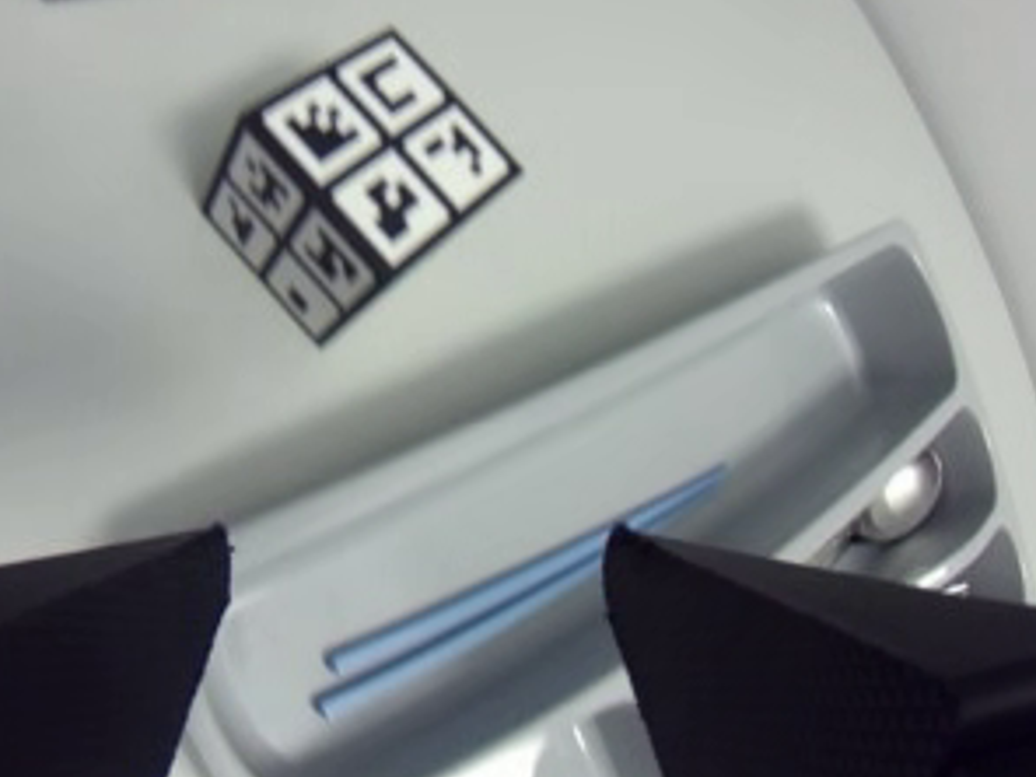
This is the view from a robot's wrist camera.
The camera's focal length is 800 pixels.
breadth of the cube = 7.9 centimetres
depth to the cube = 20.5 centimetres
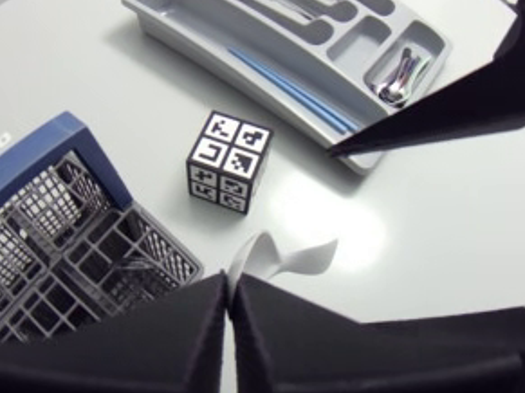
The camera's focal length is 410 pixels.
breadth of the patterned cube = 6.1 centimetres
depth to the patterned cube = 35.0 centimetres
